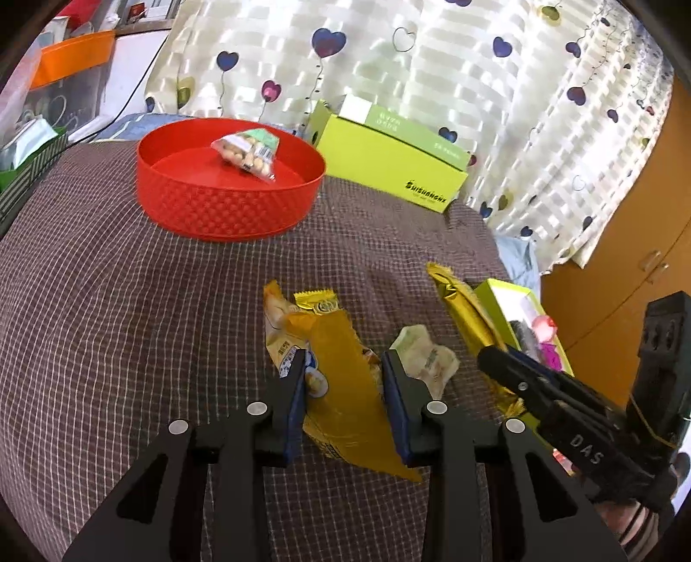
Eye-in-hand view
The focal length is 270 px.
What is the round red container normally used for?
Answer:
It is normally used for holding or serving small items such as snacks.
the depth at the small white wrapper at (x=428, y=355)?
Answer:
20.6 centimetres
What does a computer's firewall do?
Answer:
Filters network traffic to block unwanted connections.
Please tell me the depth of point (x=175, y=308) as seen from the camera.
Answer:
16.3 centimetres
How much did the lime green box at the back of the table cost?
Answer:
Can't tell from the photo.
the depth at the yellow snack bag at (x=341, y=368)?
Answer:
10.7 centimetres
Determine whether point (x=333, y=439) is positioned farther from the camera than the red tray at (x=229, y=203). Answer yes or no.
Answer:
No
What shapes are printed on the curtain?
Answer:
The curtain is printed with hearts that look like balloons on strings.
